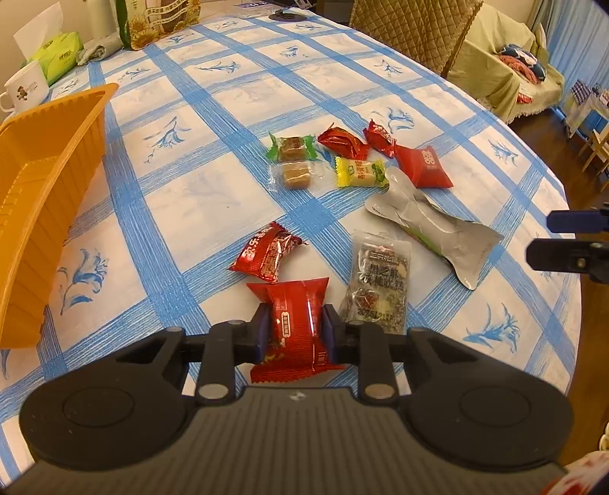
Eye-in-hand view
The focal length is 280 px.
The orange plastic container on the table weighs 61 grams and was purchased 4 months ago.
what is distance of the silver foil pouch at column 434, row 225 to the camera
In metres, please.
0.196
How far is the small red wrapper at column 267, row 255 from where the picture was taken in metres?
0.181
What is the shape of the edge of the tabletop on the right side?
The edge of the tabletop is curved.
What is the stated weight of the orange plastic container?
61 grams
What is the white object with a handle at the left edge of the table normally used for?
Holding drinks
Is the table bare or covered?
The table is covered with a patterned cloth.
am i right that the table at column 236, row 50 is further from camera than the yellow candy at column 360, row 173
Yep
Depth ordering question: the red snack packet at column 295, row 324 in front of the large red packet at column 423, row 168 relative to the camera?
Yep
